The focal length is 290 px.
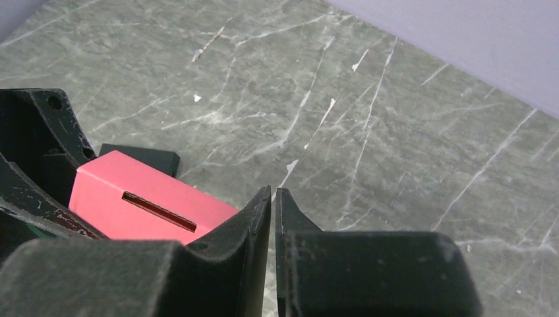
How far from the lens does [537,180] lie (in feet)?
1.34

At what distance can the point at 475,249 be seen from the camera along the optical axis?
0.38 metres

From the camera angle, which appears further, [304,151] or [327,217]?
[304,151]

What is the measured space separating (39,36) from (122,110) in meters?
0.20

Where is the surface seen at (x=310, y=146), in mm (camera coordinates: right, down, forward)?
(37, -15, 416)

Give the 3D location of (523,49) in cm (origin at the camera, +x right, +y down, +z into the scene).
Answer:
(32.9, -14.9, 39.0)

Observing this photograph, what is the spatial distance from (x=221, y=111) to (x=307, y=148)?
0.14 meters

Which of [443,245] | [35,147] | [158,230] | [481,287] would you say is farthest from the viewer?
[481,287]

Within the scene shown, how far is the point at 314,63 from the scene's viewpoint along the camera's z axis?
0.46 meters

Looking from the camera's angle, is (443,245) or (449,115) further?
(449,115)

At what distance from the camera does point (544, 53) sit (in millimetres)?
379

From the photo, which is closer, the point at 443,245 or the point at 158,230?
the point at 443,245

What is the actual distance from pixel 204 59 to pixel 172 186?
0.37 m

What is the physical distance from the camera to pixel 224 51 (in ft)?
1.51

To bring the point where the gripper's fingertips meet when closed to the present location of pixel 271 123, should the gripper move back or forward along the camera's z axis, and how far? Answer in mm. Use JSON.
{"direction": "forward", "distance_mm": 276}

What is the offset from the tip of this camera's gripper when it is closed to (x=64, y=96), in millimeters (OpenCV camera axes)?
(-122, -54, 15)

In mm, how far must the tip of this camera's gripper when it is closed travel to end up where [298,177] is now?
255

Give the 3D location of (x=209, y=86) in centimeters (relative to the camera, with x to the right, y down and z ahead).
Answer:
(-11.6, -10.8, 44.1)

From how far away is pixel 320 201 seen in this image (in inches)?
15.51

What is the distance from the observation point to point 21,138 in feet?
0.48

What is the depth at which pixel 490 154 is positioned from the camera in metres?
0.42

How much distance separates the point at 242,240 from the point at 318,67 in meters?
0.42

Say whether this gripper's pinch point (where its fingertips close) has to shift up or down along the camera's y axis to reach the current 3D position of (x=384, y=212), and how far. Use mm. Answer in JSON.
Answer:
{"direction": "down", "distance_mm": 57}

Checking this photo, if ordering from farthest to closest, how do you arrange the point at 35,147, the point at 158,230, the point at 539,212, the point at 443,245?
1. the point at 539,212
2. the point at 35,147
3. the point at 158,230
4. the point at 443,245

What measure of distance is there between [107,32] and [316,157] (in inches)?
15.67

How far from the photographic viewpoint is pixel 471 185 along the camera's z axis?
1.330 ft

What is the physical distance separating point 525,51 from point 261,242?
47.6 centimetres
